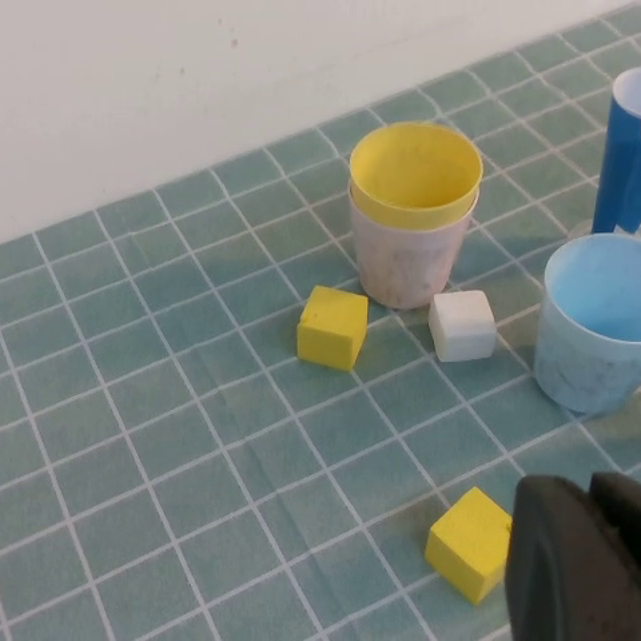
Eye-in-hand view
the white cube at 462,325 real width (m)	0.040
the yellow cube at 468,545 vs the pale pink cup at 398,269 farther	pale pink cup
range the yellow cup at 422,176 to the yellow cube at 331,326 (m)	0.116
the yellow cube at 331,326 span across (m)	0.043
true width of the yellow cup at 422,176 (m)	0.077
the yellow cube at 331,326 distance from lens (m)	0.497
